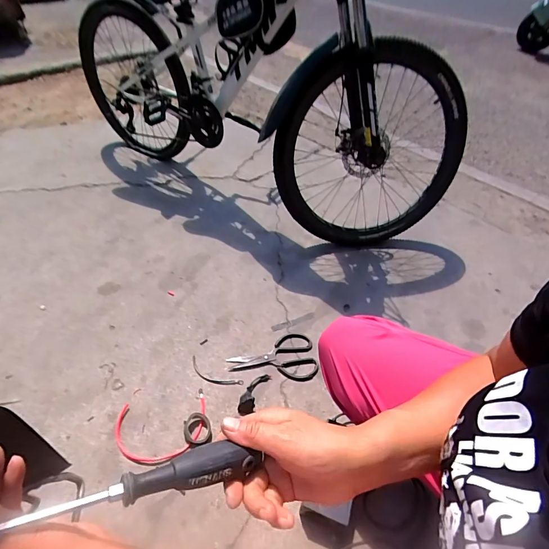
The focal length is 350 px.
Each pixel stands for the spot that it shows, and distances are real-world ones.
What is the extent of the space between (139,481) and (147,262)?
0.87 m

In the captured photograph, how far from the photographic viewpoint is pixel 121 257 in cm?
107.5

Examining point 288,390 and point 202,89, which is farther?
point 202,89

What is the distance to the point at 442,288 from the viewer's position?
1.05 metres

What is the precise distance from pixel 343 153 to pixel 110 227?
809 millimetres

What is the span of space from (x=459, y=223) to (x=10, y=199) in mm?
1617

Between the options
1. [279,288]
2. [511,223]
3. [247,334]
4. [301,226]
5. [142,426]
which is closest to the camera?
[142,426]

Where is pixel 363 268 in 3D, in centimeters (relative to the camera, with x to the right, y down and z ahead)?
(27.7, -1.8, 108.8)

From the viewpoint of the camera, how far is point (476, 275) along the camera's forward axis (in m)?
1.10

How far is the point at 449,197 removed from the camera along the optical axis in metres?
1.42

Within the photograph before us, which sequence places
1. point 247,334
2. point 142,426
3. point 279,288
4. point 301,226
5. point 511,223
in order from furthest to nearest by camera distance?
point 511,223 → point 301,226 → point 279,288 → point 247,334 → point 142,426

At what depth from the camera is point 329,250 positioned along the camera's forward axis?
3.750ft

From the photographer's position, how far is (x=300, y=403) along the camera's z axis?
769 mm

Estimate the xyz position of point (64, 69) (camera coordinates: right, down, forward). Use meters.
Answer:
(-1.381, -1.348, 2.291)

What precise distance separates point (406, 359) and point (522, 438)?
0.31m

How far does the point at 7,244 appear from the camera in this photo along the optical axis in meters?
1.08

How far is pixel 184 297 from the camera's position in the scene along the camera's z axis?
984 millimetres

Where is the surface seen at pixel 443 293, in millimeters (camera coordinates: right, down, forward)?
(502, 56, 1035)

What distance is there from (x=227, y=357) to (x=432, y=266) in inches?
28.02

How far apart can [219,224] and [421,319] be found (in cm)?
71.5

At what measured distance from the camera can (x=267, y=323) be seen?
0.94 m

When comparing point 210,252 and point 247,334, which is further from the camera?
point 210,252

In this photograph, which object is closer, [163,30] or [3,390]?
[3,390]
